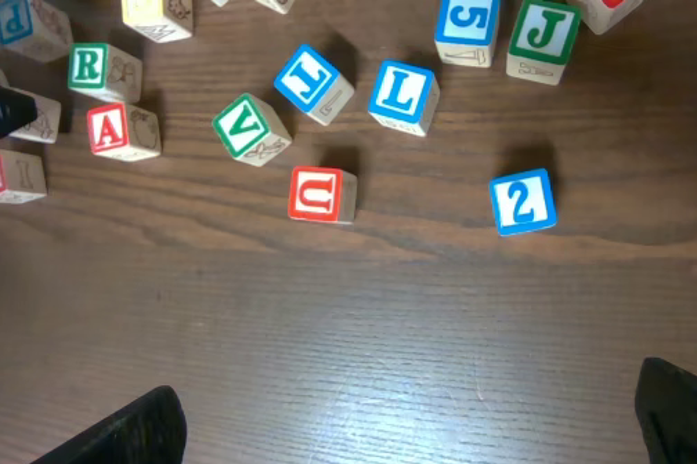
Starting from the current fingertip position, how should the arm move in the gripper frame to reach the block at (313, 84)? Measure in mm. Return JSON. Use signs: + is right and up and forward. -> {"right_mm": -47, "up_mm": 49, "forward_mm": 196}
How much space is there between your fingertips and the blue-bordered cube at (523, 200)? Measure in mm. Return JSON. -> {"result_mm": 160}
